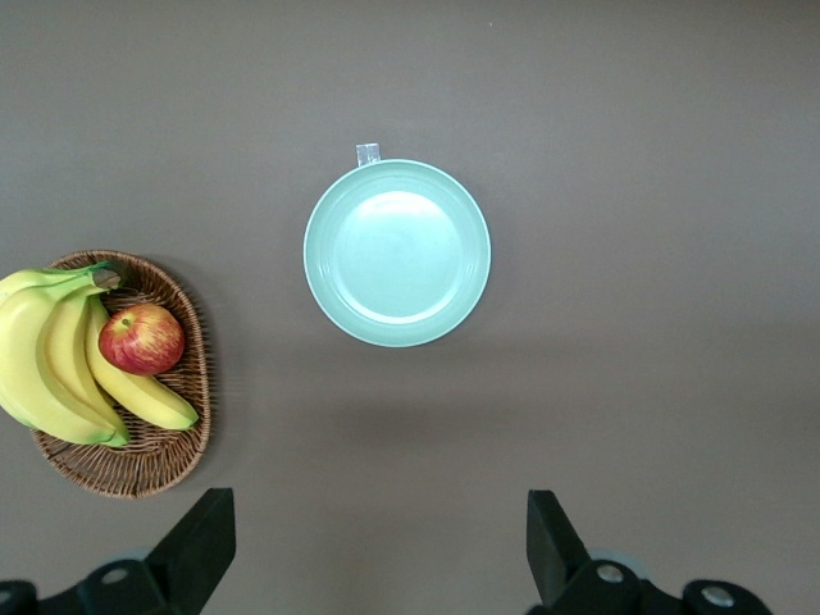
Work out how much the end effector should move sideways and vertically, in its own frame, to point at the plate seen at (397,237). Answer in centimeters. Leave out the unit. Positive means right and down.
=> [-0.8, -11.1]
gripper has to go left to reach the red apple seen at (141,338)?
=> Yes
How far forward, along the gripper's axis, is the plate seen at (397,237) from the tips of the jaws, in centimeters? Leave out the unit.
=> 38.8
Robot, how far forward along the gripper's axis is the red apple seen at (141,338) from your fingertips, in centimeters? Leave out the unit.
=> 33.1
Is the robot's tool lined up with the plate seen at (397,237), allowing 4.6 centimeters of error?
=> No
